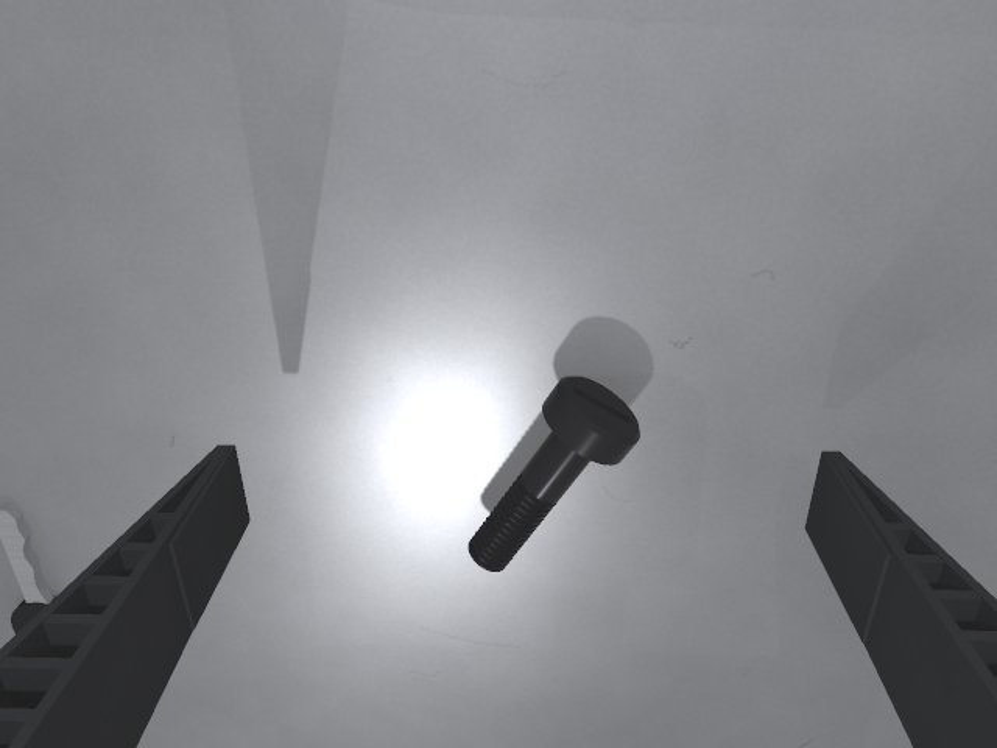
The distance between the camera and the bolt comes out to 5.8 in.
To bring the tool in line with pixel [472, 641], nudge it left.
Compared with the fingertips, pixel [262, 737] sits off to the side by 2.9 in left.
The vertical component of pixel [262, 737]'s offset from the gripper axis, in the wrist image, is 4.3 in down.
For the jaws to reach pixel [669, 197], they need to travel 1.0 in right, 1.9 in up and 0.8 in forward.
